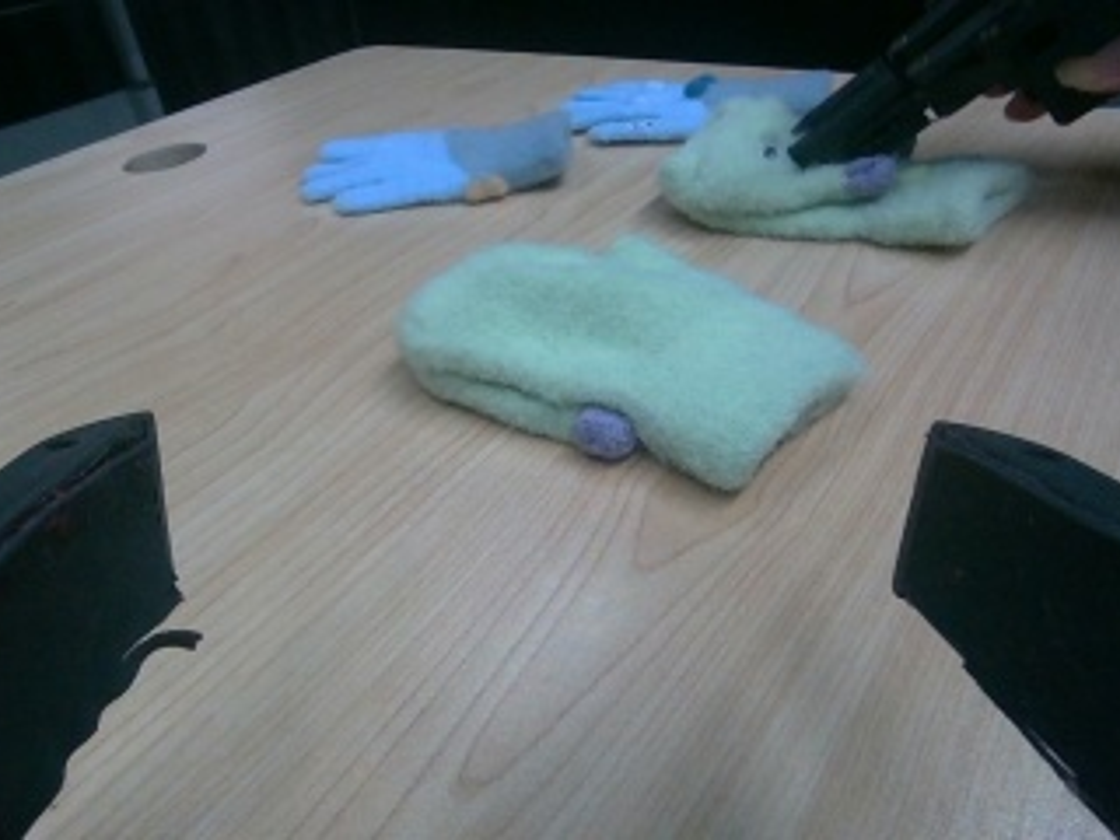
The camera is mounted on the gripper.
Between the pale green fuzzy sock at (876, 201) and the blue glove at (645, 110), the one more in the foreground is the pale green fuzzy sock.
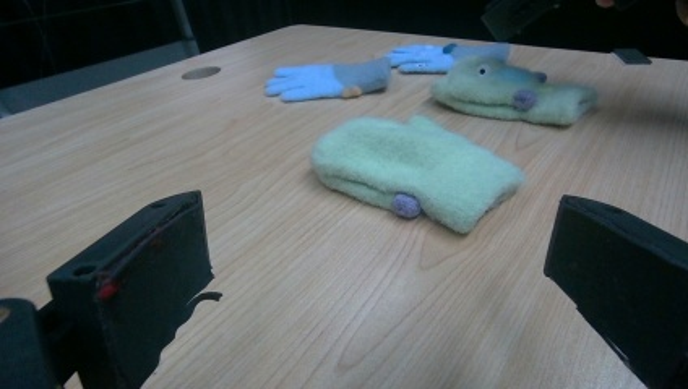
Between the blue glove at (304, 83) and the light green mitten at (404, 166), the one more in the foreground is the light green mitten.
